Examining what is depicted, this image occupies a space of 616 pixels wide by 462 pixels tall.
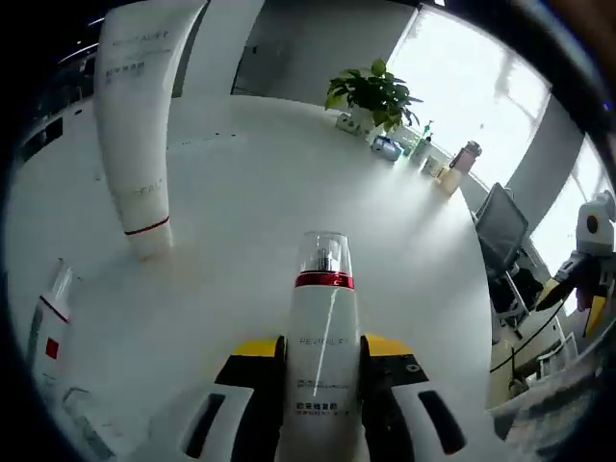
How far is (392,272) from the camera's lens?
0.23 meters

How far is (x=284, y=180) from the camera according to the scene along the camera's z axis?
0.28m

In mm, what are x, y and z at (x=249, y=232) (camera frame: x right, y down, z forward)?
(-65, -11, 190)

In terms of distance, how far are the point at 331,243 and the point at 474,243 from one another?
1.739ft

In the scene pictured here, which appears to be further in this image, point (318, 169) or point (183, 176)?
point (318, 169)

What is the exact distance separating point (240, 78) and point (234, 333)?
3.56m

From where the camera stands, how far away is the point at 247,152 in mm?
308

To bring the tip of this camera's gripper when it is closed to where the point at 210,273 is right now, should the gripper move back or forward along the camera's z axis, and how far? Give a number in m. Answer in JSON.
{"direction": "forward", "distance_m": 0.021}

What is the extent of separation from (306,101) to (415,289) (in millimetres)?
2581

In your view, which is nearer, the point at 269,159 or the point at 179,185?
the point at 179,185

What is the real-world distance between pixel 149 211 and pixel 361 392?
168mm

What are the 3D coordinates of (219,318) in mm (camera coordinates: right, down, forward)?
(-68, 53, 125)

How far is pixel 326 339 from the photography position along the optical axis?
0.09 metres

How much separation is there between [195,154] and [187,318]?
25.8 centimetres

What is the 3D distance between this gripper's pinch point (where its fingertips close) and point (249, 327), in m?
0.05

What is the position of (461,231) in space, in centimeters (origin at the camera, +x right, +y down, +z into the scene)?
(39.9, -3.3, 45.7)

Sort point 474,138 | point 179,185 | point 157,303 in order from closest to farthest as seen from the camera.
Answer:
point 157,303
point 179,185
point 474,138

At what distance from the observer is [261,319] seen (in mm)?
137

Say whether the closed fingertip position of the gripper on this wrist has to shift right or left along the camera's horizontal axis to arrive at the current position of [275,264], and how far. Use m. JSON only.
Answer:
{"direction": "left", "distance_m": 0.034}

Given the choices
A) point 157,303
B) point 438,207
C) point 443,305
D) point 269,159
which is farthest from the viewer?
point 438,207

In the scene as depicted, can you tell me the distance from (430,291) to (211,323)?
0.811 ft

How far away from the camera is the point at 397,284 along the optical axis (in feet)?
0.71

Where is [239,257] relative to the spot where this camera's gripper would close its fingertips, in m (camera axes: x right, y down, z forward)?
(-0.065, -0.038, 0.043)

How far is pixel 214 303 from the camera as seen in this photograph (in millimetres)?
131

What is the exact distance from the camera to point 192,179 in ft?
0.70

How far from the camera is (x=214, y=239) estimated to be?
169 millimetres

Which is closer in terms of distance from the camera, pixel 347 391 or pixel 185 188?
pixel 347 391
